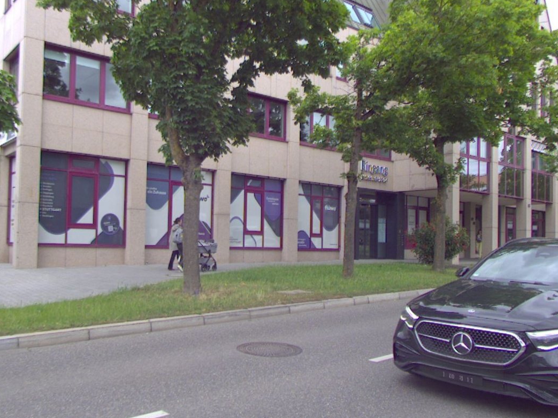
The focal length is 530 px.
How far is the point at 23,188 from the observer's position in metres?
15.5

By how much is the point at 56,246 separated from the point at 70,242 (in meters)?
0.47

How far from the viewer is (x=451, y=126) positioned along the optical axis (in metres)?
19.2

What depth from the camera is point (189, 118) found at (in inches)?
430

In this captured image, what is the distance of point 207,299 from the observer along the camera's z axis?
9.81m

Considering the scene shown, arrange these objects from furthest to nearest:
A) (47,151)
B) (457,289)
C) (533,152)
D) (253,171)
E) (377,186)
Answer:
(533,152) → (377,186) → (253,171) → (47,151) → (457,289)

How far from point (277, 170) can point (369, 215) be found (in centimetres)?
839

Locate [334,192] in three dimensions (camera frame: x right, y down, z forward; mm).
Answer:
(2567, -739, 25579)

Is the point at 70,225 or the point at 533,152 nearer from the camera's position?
the point at 70,225

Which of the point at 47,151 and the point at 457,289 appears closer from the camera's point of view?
the point at 457,289

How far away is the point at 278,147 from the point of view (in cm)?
2293

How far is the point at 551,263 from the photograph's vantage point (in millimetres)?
7045

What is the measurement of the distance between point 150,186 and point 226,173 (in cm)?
321

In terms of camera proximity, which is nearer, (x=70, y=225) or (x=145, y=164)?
(x=70, y=225)

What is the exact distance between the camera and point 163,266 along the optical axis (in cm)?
1769

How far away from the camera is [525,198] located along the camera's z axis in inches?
1220

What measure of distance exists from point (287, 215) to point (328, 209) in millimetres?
2833

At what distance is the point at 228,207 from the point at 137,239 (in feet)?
13.6

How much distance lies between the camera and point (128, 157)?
1806cm

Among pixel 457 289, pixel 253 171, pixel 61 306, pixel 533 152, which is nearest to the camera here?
pixel 457 289

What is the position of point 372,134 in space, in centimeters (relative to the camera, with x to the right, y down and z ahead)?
(294, -229, 1759)

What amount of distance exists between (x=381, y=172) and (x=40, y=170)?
1691 centimetres

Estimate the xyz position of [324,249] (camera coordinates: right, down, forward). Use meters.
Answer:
(2.06, 1.81, 24.91)
